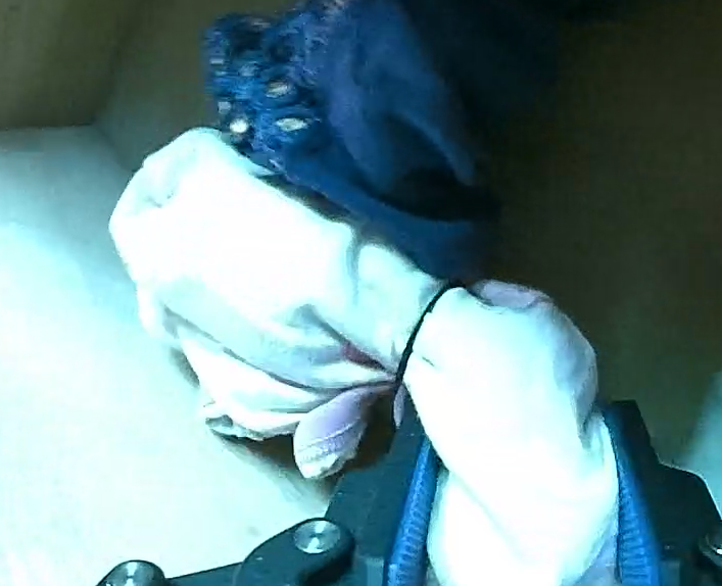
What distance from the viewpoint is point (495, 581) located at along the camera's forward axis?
9.0cm

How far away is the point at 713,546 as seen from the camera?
0.07m

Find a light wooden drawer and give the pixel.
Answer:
(14,315)

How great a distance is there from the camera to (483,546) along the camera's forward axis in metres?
0.09

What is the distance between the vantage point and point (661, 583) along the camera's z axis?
0.07m

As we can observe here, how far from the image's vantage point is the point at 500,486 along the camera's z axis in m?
0.10

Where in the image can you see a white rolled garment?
(515,438)
